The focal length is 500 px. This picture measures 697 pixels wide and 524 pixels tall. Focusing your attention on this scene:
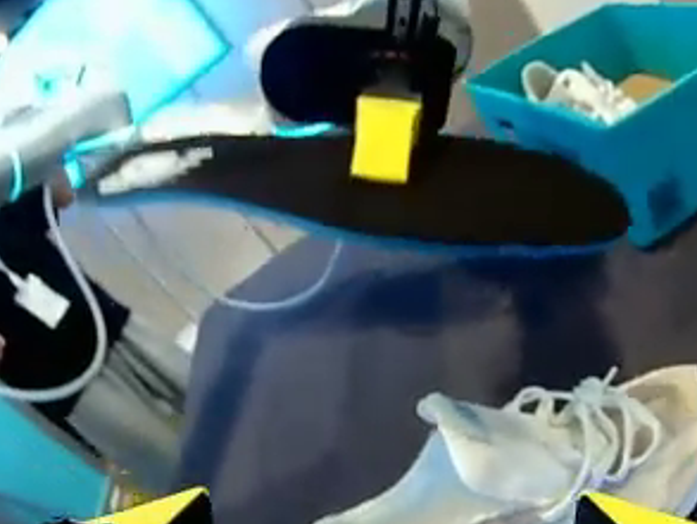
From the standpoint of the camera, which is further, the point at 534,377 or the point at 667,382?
the point at 534,377

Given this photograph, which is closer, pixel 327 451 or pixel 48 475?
pixel 327 451

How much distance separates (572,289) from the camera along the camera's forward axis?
461mm

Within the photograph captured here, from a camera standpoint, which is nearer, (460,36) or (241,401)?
(460,36)

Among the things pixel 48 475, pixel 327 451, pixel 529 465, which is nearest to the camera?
pixel 529 465

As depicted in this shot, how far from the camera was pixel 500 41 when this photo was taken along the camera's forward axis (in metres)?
1.622

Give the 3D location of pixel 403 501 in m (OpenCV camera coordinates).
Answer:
(0.034, 0.155, 0.298)

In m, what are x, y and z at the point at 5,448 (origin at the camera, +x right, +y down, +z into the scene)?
(-1.835, 0.905, 2.052)

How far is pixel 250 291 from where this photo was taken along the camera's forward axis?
38.00 inches

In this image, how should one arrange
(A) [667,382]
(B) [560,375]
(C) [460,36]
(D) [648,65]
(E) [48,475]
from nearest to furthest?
1. (A) [667,382]
2. (C) [460,36]
3. (B) [560,375]
4. (D) [648,65]
5. (E) [48,475]

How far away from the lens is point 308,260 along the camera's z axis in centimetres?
90.3

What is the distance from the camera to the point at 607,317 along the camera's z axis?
0.405m

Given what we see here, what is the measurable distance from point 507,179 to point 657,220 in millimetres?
322

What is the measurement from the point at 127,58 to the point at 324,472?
62.34 inches

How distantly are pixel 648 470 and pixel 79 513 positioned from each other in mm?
2813

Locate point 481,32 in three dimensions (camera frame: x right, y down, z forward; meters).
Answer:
(0.455, -0.835, 1.623)

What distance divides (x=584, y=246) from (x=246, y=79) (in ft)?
6.370

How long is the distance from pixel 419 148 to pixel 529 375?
0.930 feet

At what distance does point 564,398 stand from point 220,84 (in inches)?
75.29

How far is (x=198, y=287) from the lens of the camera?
229.1cm

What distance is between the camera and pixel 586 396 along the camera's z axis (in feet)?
0.840

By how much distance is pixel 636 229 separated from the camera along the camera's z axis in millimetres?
430

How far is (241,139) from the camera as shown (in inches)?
9.04
